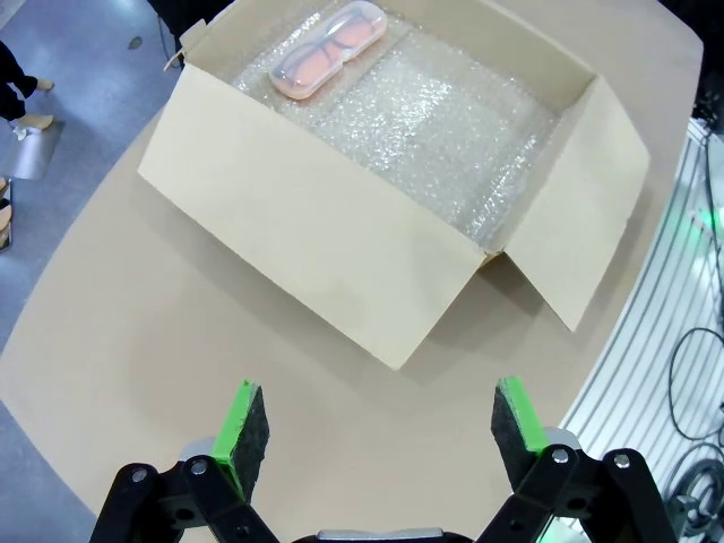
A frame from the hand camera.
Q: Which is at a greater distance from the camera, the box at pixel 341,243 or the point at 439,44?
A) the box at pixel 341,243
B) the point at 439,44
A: B
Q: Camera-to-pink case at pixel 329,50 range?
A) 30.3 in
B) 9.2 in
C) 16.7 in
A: C
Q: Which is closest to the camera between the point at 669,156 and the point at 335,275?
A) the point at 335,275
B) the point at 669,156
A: A
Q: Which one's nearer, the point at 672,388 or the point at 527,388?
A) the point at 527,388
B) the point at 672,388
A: A
